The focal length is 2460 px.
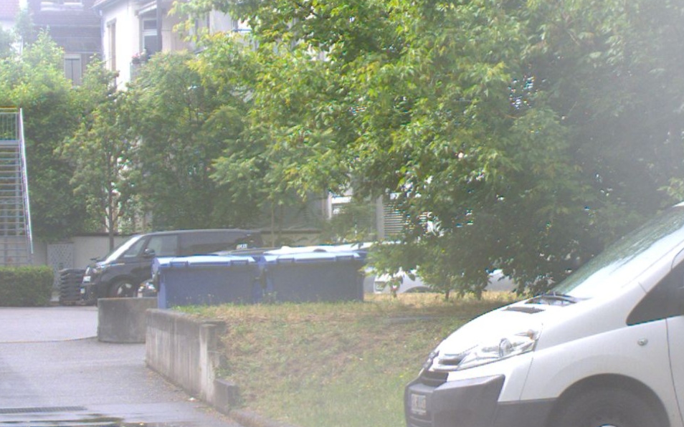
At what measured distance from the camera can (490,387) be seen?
47.2 ft

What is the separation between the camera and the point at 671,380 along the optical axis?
14376 millimetres

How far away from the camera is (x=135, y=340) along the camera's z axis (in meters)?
34.1

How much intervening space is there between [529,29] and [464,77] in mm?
907

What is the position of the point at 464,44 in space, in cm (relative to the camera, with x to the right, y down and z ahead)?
(110, -150, 2199)

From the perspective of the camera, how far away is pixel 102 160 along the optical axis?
236 feet

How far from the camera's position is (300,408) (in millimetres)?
20791

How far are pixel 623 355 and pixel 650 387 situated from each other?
0.33m

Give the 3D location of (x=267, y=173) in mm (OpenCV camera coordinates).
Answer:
(-2144, -1140, 70128)

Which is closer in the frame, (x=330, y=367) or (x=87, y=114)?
(x=330, y=367)

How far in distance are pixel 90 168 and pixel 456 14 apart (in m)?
55.3

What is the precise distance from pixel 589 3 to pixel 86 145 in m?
51.4

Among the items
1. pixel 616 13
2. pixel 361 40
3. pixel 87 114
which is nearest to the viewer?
pixel 616 13

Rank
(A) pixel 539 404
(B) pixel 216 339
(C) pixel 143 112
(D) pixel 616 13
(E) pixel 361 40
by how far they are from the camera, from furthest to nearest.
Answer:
(C) pixel 143 112 → (E) pixel 361 40 → (B) pixel 216 339 → (D) pixel 616 13 → (A) pixel 539 404

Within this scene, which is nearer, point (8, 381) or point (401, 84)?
point (401, 84)

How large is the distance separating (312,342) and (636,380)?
350 inches

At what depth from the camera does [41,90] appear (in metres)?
76.1

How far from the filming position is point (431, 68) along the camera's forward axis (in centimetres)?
2193

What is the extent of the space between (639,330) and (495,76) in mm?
7765

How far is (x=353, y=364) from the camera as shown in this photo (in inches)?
884

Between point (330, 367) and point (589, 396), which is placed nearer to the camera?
point (589, 396)

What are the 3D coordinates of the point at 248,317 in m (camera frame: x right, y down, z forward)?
(-0.93, 1.03, 24.51)

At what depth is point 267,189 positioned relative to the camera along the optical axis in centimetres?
7009
